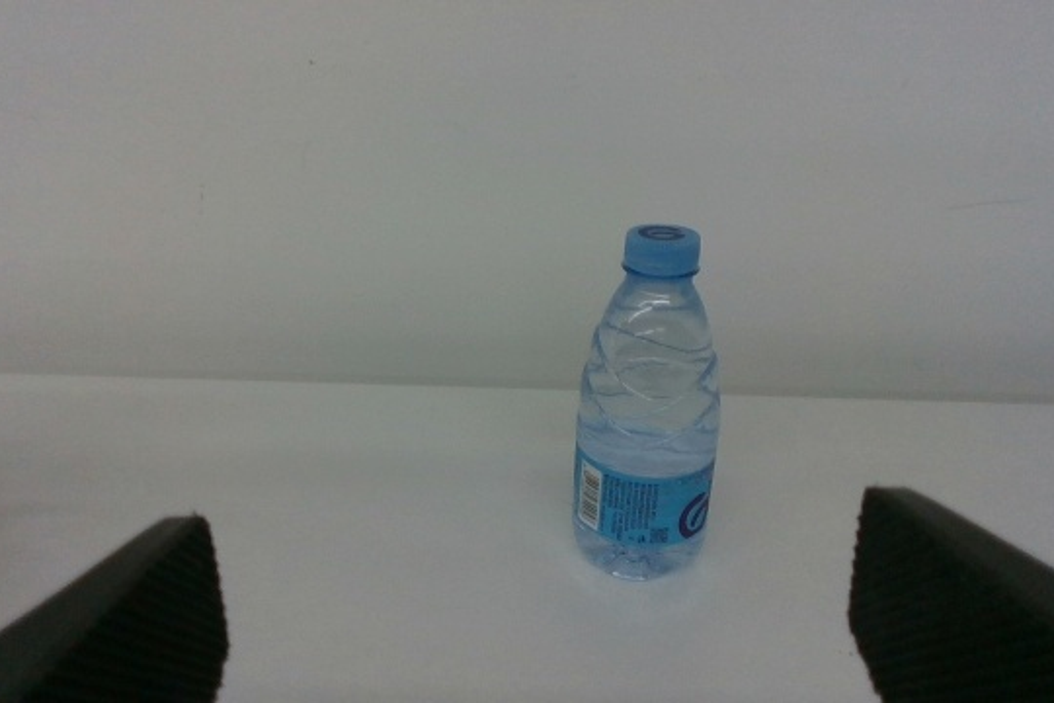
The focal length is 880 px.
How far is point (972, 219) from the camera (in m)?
0.61
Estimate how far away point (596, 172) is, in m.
0.60
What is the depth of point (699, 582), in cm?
43.3
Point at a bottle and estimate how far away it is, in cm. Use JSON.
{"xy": [648, 416], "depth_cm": 37.0}
